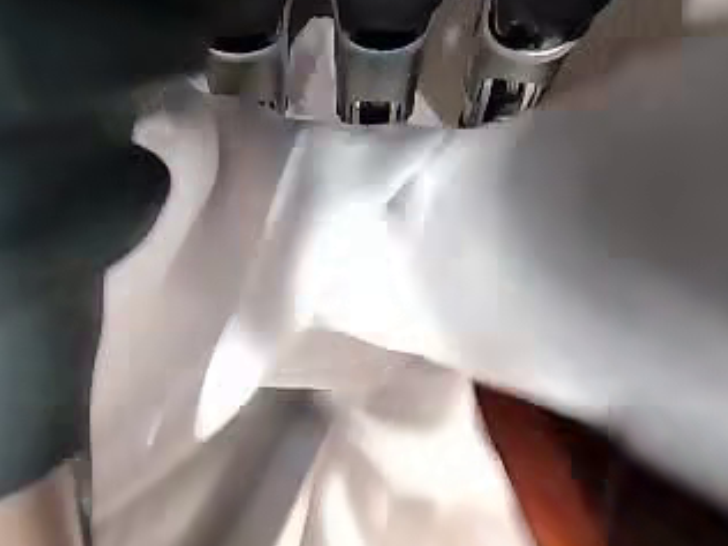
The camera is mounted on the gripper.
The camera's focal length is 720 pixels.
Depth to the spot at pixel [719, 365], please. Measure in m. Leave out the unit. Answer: 0.108
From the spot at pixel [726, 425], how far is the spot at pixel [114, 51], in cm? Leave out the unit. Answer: 9.4
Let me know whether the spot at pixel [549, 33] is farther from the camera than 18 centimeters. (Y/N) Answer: N
